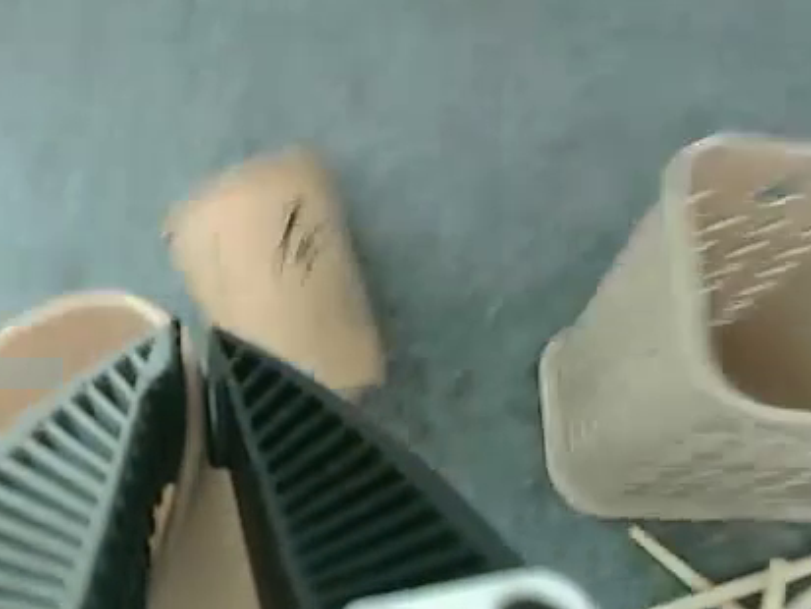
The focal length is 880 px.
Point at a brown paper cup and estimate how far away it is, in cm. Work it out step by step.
Position in the image: (258, 240)
Edge pixels: (199, 306), (353, 261)
Size in pixels = √((353 - 199)² + (306 - 261)²) = 160 px
Actual size ≈ 6.4 cm
Depth = focal length × actual size / size in pixels = 880 × 6.4 / 160 = 35.2 cm
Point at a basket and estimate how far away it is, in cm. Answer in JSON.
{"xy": [786, 382], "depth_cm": 32.4}
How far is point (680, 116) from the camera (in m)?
0.391
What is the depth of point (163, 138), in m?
0.414
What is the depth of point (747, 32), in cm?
40.5
